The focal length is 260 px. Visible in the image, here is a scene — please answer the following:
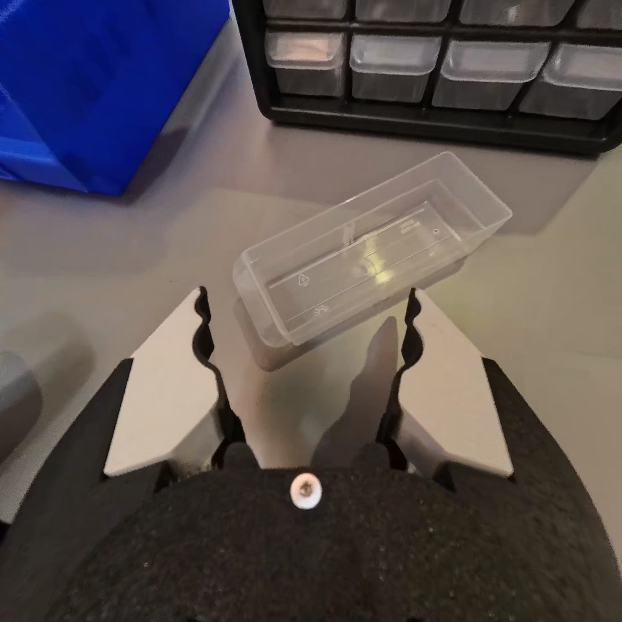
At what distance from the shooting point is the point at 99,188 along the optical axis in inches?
7.92

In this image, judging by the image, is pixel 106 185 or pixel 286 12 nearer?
pixel 286 12

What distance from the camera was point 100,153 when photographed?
7.52 inches

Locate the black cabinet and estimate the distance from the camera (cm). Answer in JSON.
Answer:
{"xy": [437, 118], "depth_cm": 19.4}

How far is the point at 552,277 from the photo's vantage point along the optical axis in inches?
6.61

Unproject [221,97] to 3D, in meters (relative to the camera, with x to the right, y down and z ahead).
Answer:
(-0.086, -0.205, 0.251)

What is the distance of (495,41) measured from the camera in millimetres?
155

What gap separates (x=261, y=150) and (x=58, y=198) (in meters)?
0.180

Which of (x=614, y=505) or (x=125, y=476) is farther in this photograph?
(x=614, y=505)

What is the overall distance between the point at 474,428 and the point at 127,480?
0.261ft

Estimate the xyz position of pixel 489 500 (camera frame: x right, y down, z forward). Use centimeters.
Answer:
(3.5, 3.8, 5.2)

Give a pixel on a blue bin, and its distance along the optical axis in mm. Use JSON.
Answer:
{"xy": [84, 94], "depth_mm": 170}

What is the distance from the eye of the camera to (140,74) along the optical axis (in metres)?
0.206

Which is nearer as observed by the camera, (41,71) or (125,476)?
(125,476)

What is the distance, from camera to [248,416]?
0.156 meters

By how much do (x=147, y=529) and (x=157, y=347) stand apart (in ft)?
0.186

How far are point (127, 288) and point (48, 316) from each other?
0.059 meters

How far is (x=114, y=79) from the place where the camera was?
0.187 m

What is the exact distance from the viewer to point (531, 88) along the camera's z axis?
171mm
